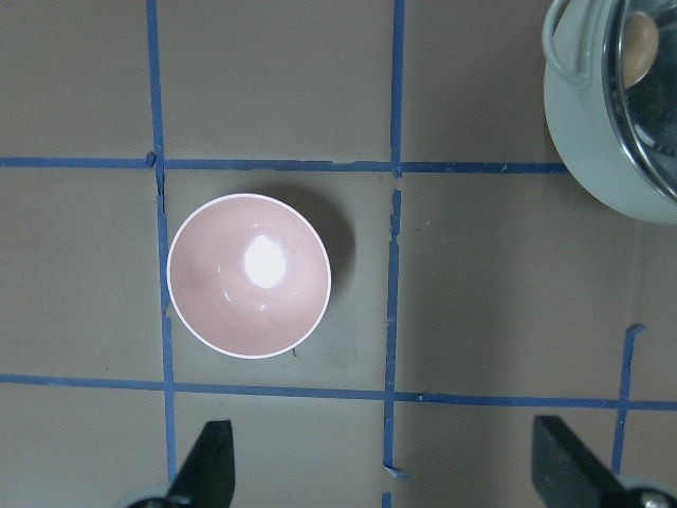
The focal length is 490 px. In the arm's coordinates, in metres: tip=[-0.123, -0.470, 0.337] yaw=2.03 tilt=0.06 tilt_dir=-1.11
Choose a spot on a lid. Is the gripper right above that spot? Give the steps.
Lid: at (640, 39)
Going straight down, the gripper lands at: (377, 274)
Offset right in the image ≈ 0.207 m
Offset up in the image ≈ 0.195 m
Image right, in the arm's axes = (cos(yaw), sin(yaw)) = (cos(2.03), sin(2.03)) = (-0.443, 0.896)
Image up, in the arm's axes = (-sin(yaw), cos(yaw)) = (-0.896, -0.443)
Move = offset right × image right + offset up × image up = 0.207 × (-0.443, 0.896) + 0.195 × (-0.896, -0.443) = (-0.266, 0.099) m
Goal = tip + move = (-0.123, -0.470) + (-0.266, 0.099) = (-0.389, -0.371) m
Distance to move = √((-0.266)² + 0.099²) = 0.284 m
Lined up (within 0.02 m)? 0.284 ≥ 0.02, so no
